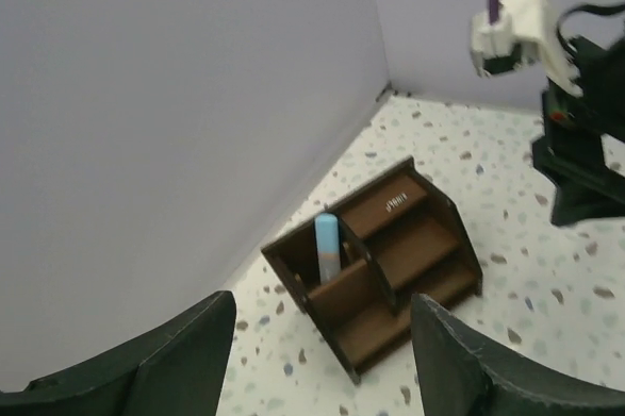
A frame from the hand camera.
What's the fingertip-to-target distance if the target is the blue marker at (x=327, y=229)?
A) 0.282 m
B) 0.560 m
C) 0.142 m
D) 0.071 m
A) 0.282 m
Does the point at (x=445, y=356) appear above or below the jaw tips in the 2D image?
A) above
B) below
B) below
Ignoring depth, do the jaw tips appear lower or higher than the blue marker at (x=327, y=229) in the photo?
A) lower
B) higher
A) lower
